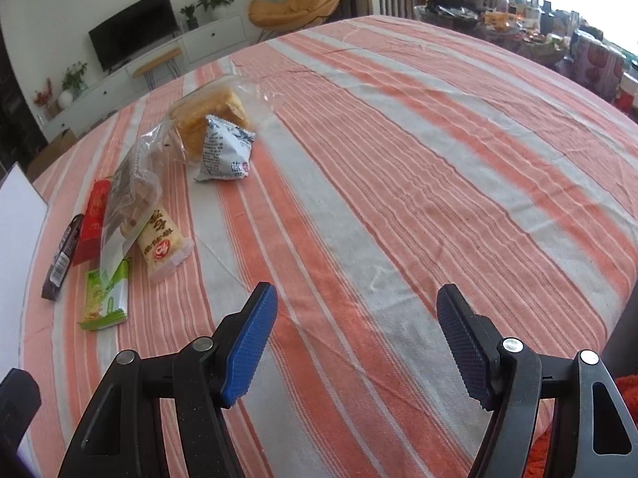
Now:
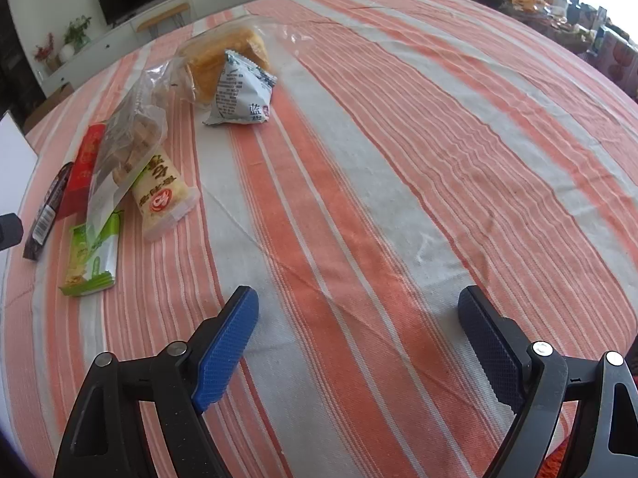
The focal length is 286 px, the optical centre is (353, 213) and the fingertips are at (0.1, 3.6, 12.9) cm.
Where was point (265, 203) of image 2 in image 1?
[247, 248]
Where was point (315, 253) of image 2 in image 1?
[287, 287]
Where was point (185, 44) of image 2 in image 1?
[175, 105]
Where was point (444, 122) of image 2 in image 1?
[401, 161]
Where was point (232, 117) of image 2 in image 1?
[218, 174]
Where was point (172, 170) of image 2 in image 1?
[170, 223]
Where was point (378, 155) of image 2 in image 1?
[340, 199]
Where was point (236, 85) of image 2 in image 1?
[217, 147]
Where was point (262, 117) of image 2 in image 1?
[243, 173]
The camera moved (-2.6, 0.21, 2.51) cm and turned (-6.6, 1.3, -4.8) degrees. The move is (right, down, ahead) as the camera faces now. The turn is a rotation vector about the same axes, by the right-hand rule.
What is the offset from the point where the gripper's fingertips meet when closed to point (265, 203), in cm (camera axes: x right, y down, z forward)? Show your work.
In image 1: (247, 248)
Lens distortion: too large to triangulate
Estimated depth ≈ 14.9 cm
Right of the camera = (x − centre x) × depth ÷ focal length = (265 − 353) × 14.9 ÷ 286 = -4.6 cm
Down from the camera = (y − centre y) × depth ÷ focal length = (203 − 213) × 14.9 ÷ 286 = -0.5 cm
From the fingertips = (right, down, depth) − fingertips = (-4.6, -0.5, 14.9) − (0.1, 3.6, 12.9) = (-4.7, -4.1, 2.0) cm
Between the fingers? no
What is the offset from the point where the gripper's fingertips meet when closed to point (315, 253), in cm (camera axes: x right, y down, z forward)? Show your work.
In image 1: (287, 287)
Lens distortion: too large to triangulate
Estimated depth ≈ 13.2 cm
Right of the camera = (x − centre x) × depth ÷ focal length = (315 − 353) × 13.2 ÷ 286 = -1.8 cm
Down from the camera = (y − centre y) × depth ÷ focal length = (253 − 213) × 13.2 ÷ 286 = 1.8 cm
From the fingertips = (right, down, depth) − fingertips = (-1.8, 1.8, 13.2) − (0.1, 3.6, 12.9) = (-1.9, -1.8, 0.3) cm
Between the fingers? maybe
